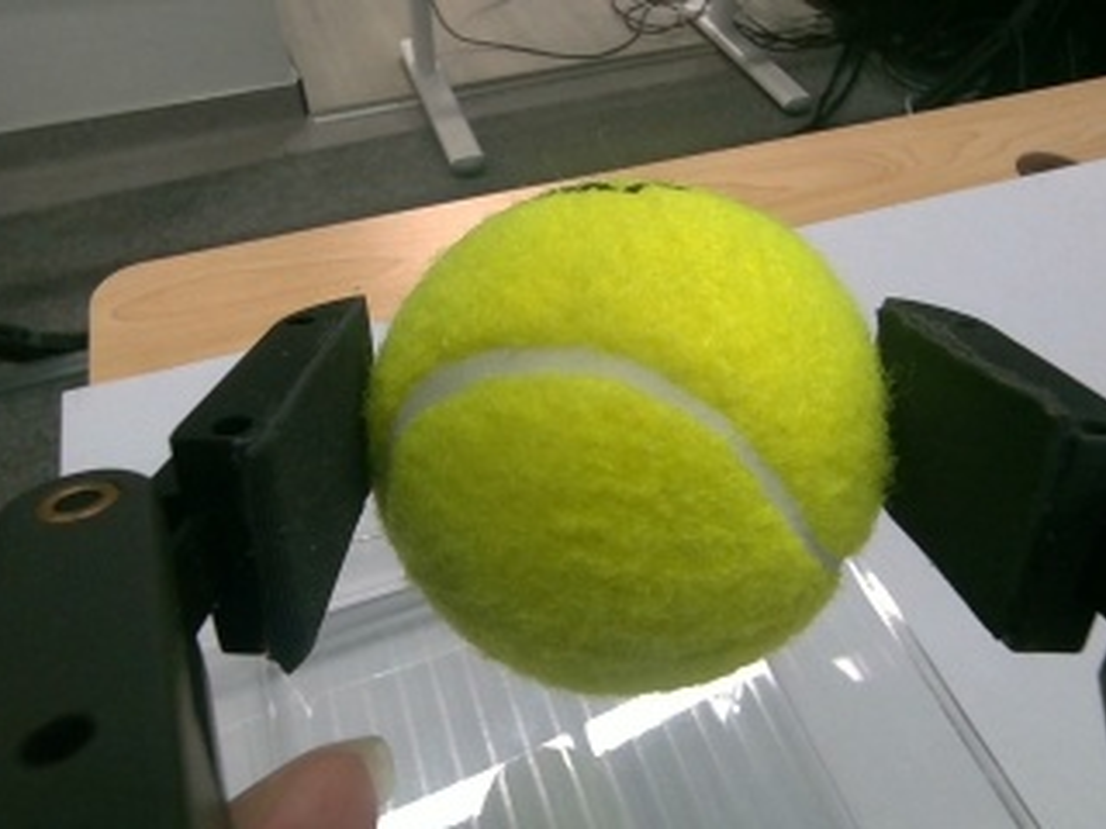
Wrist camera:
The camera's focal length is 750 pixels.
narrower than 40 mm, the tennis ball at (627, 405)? No
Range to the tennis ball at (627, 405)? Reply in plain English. The distance between the lens and the tennis ball at (627, 405) is 66 mm.
